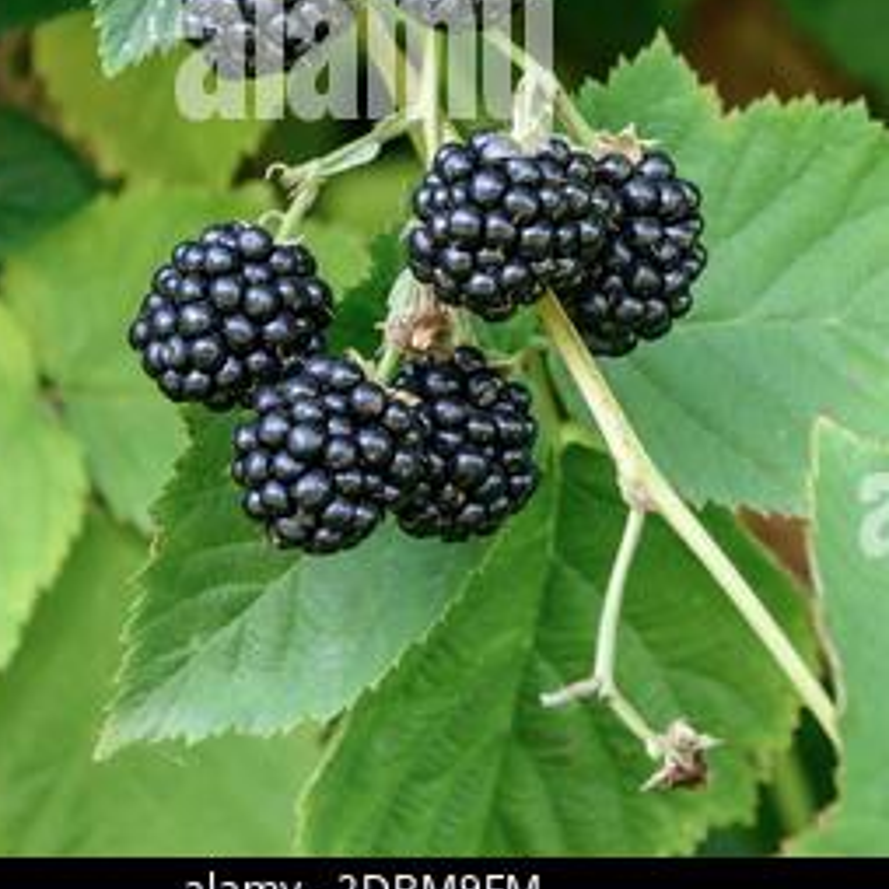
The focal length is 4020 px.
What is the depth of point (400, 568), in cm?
45.2
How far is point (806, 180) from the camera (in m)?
0.471
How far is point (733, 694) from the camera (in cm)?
48.6
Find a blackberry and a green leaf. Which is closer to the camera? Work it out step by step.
Blackberry: at (642, 257), depth ≈ 42.8 cm
Green leaf: at (568, 757), depth ≈ 48.3 cm
Comparison: 42.8 < 48.3
Closer to the camera: blackberry
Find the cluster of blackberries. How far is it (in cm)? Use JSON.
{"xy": [330, 404], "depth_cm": 41.5}
